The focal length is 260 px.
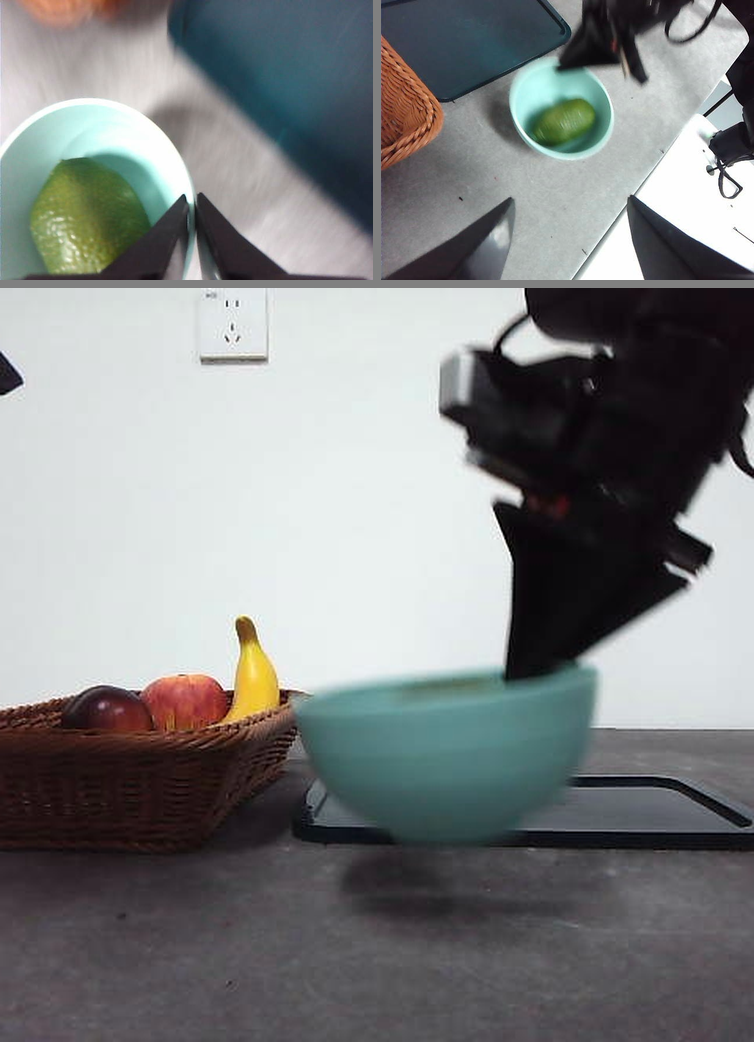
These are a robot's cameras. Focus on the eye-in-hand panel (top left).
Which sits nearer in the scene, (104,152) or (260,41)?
(104,152)

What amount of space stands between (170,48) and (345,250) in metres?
0.198

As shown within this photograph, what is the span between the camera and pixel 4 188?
0.136m

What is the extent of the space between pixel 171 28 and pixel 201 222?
6.46 inches

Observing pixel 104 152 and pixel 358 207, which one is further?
pixel 358 207

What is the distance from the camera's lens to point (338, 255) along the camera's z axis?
0.186 metres

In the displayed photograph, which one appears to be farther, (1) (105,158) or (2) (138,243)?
(1) (105,158)

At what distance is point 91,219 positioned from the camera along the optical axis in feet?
0.407

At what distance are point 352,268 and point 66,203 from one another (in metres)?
0.192

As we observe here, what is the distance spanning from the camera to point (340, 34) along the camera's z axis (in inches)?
7.43

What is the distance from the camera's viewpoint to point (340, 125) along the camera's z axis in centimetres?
18.7

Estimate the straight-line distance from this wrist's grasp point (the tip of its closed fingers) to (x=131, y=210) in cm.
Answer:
3.7

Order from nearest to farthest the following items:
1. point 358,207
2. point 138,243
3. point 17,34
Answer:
point 138,243 → point 358,207 → point 17,34

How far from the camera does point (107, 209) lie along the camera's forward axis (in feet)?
0.426

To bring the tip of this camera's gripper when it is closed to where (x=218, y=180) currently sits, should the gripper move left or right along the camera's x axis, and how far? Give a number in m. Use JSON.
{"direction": "right", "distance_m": 0.020}

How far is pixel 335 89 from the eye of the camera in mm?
188

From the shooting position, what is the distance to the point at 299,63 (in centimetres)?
19.3

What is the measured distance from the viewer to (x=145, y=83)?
0.214 metres

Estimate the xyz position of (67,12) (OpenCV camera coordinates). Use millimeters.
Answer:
(-77, -79, 164)

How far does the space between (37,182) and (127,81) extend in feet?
0.343

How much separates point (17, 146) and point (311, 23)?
8.09 inches

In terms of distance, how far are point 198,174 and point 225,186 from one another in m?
0.023

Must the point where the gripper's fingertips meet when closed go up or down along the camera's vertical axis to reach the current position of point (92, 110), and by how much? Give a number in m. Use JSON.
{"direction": "up", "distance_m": 0.045}

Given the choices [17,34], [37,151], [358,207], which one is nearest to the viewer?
[37,151]

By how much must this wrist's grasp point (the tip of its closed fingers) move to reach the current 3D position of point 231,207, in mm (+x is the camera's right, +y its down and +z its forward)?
(30, 22, 76)

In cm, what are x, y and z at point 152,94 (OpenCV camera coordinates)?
(-3.1, -3.7, 21.3)

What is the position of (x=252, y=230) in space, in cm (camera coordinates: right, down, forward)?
(4.5, 6.8, 19.6)
